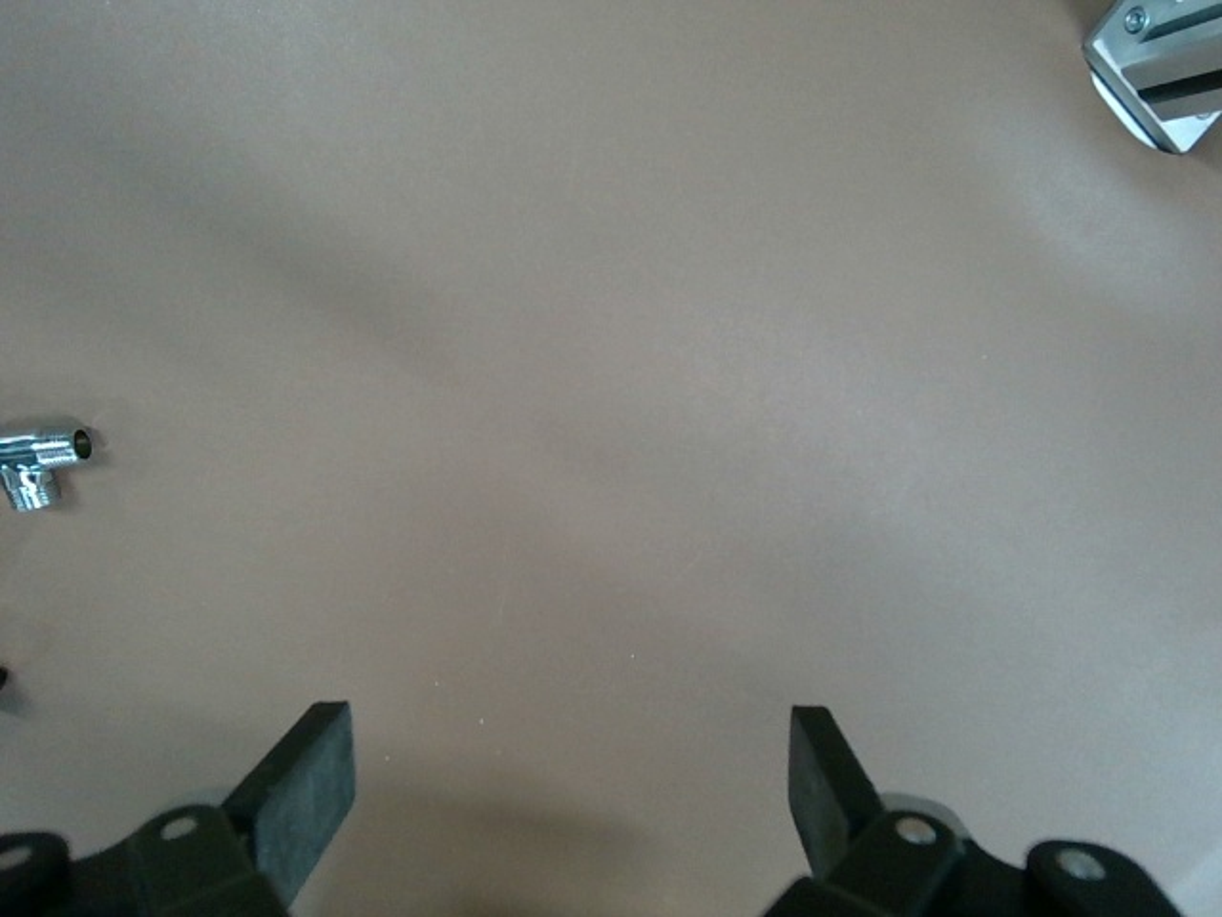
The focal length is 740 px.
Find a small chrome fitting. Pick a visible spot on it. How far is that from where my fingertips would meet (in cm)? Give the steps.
Where the fingertips would meet: at (570, 746), depth ≈ 16.4 cm
Small chrome fitting: at (39, 463), depth ≈ 34.3 cm
Ahead = object depth - fingertip depth = 34.3 - 16.4 = 17.9 cm
Right of the fingertips ≈ -26.0 cm
Down from the fingertips ≈ -6.4 cm
Straight-line distance = sqrt(ahead^2 + right^2 + down^2) = sqrt(17.9^2 + (-26.0)^2 + (-6.4)^2) = 32.2 cm
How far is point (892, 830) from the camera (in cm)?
10.6
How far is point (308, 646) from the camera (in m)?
0.404
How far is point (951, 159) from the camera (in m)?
0.371
